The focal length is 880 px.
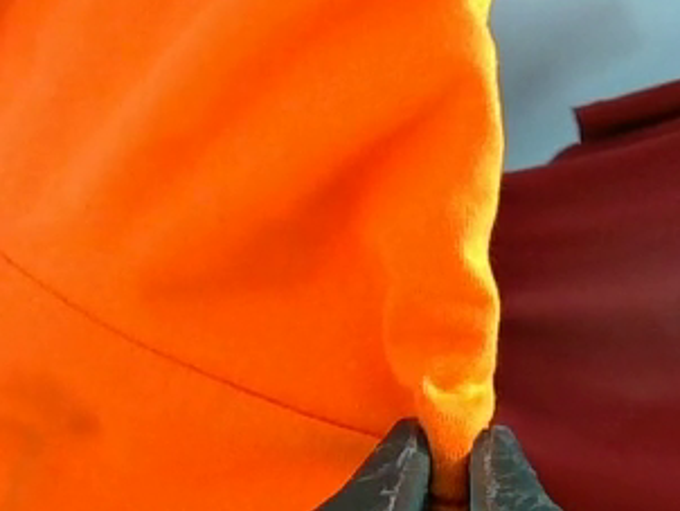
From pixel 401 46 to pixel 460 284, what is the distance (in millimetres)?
43

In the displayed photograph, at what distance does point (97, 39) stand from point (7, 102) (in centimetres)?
2.8

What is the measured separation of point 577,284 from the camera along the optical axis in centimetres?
60.2

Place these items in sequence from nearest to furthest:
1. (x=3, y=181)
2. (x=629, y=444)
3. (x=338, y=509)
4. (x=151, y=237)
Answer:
(x=338, y=509) < (x=151, y=237) < (x=3, y=181) < (x=629, y=444)

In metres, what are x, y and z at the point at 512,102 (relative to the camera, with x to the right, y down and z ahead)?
(0.156, -0.139, 0.801)

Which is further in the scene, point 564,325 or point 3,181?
point 564,325

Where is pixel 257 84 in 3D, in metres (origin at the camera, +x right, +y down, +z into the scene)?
(-0.014, -0.030, 0.163)

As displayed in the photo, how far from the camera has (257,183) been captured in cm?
16.0

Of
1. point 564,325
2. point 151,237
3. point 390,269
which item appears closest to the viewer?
point 390,269

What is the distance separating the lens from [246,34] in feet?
0.53

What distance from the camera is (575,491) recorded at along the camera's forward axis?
49.7 centimetres

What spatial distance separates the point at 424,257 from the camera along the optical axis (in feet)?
0.44

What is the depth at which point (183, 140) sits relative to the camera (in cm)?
17.0

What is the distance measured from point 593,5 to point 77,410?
626 mm

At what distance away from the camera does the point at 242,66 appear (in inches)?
6.43

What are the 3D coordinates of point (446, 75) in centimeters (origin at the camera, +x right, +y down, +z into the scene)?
(1.7, -2.9, 14.4)

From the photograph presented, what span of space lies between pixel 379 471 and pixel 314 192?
0.191ft

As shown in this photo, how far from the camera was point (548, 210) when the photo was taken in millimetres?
648

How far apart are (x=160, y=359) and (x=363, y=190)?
52mm

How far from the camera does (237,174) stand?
163mm

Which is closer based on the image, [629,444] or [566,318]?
[629,444]

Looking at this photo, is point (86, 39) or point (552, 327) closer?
point (86, 39)

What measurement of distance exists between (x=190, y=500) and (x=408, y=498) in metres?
0.07
